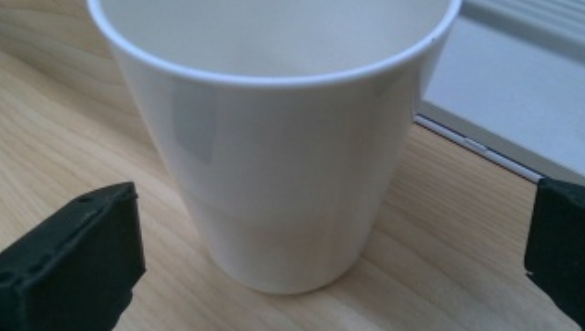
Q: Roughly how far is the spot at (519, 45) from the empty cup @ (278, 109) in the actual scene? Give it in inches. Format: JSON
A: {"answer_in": 7.5}
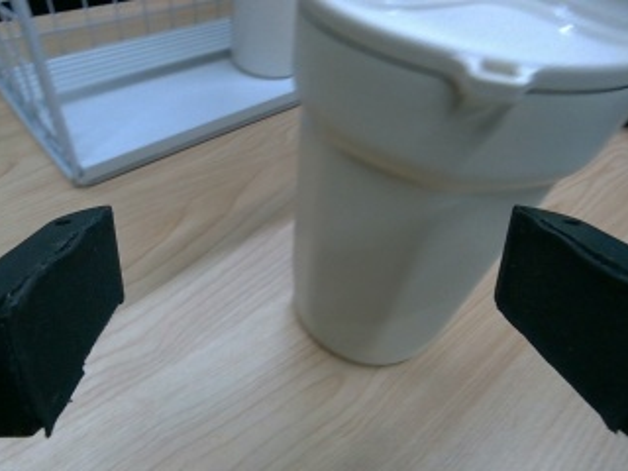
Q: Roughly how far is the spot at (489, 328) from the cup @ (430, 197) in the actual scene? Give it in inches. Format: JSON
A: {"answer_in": 4.8}
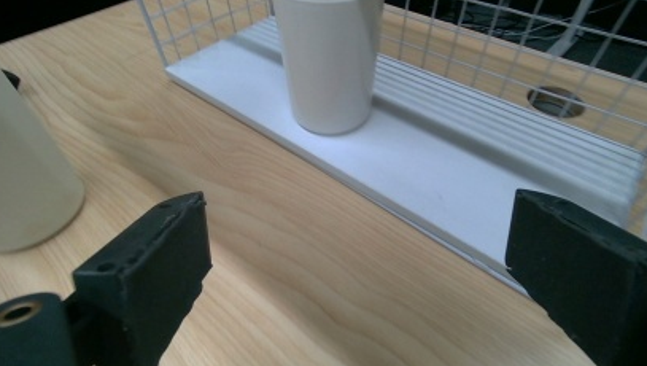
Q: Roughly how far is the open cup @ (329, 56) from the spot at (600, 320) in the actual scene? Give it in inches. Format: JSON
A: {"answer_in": 7.4}
